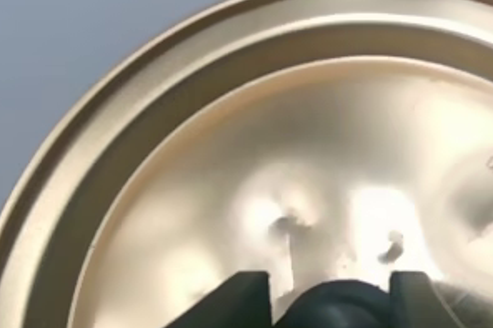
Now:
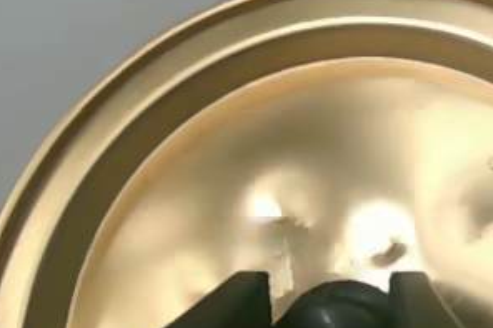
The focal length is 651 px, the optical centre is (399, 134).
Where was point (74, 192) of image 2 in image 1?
moved
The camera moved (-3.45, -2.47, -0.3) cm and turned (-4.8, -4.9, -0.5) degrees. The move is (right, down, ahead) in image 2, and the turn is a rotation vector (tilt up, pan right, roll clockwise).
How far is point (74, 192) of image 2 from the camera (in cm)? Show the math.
In image 1: it moved, so can't triangulate
Depth by eye ≈ 14.1 cm
